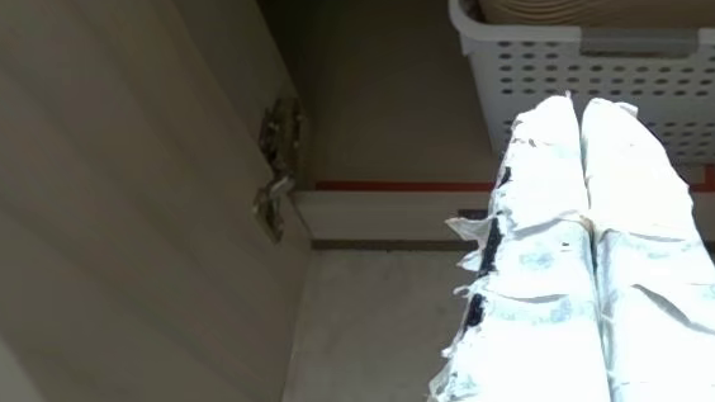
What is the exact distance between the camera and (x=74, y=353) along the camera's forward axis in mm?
398

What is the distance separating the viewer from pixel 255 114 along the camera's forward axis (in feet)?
1.993

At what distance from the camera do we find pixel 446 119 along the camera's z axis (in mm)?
746

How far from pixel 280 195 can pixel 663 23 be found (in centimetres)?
31.1

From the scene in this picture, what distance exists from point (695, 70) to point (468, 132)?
0.236 metres

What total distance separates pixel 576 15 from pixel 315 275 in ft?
1.162

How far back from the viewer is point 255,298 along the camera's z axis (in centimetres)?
61.2

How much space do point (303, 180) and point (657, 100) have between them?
1.013ft

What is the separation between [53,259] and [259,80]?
273mm

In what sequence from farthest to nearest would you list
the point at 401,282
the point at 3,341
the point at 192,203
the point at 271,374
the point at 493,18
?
the point at 401,282, the point at 271,374, the point at 493,18, the point at 192,203, the point at 3,341

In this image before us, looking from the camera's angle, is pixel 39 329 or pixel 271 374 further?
pixel 271 374

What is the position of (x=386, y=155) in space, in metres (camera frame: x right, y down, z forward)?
(0.028, -0.041, 0.742)

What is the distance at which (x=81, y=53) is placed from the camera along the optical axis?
38.1 centimetres

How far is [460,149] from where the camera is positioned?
73.2cm

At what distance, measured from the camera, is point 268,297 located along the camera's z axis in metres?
0.640

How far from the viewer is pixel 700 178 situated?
68.6cm

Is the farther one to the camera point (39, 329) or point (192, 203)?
point (192, 203)

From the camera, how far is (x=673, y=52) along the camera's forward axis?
1.735 feet

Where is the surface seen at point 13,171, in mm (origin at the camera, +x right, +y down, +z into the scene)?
(-129, -12, 345)

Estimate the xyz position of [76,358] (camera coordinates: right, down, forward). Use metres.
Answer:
(-0.123, 0.070, 0.401)

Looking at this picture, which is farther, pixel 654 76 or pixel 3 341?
pixel 654 76

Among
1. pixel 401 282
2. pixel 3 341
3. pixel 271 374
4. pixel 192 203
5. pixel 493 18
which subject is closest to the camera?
pixel 3 341

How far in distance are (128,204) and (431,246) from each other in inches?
14.87
